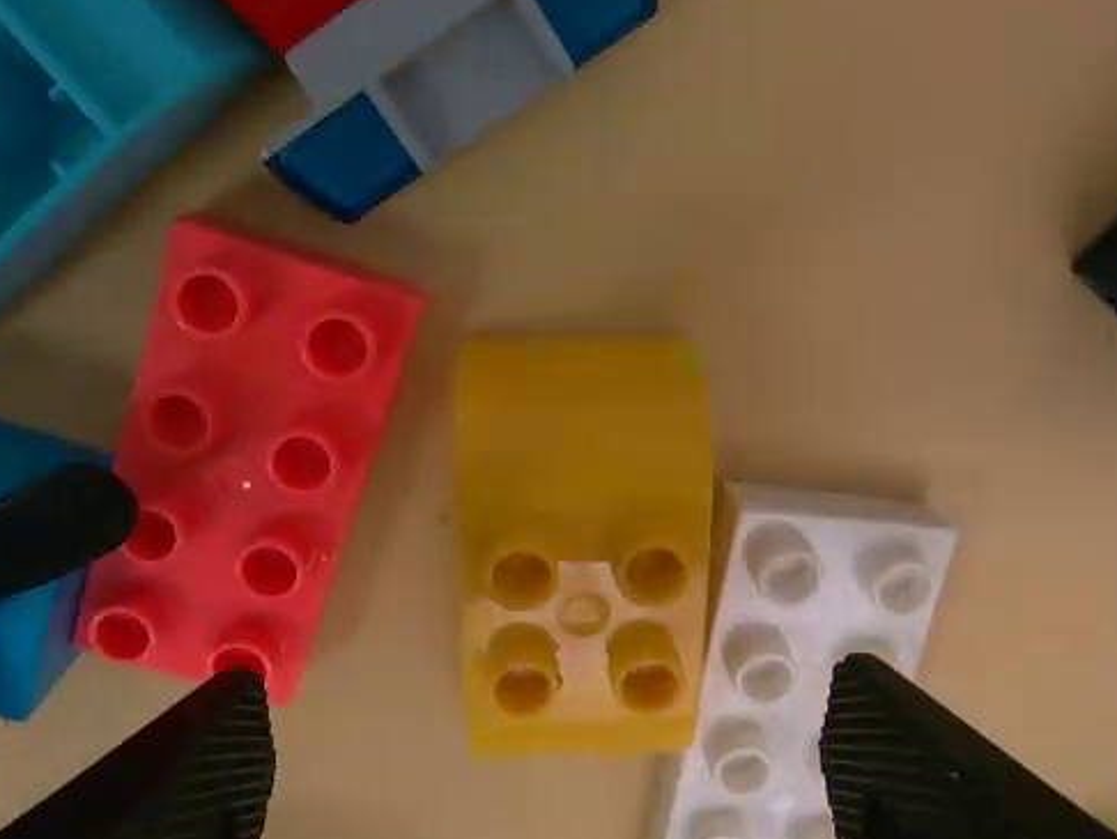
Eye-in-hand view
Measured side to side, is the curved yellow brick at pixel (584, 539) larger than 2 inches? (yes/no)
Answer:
No.
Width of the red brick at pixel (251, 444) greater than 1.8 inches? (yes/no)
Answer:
No.
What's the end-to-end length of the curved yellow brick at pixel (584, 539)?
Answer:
2.3 inches.
